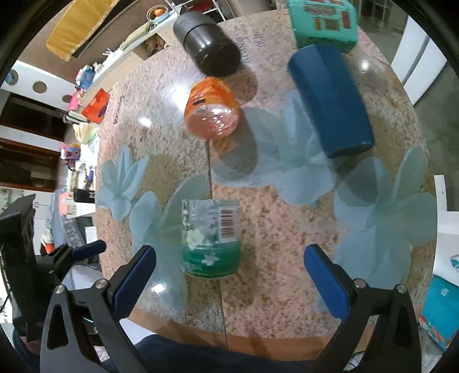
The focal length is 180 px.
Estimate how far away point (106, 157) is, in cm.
32.4
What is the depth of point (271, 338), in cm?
17.8
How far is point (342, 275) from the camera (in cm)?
7.0
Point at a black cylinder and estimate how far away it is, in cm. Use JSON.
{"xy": [207, 47], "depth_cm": 17.4}
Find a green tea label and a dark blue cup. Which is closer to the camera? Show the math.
Green tea label: pixel (210, 238), depth: about 15.2 cm
Dark blue cup: pixel (329, 97), depth: about 12.5 cm
Comparison: 12.5 < 15.2
Closer: dark blue cup
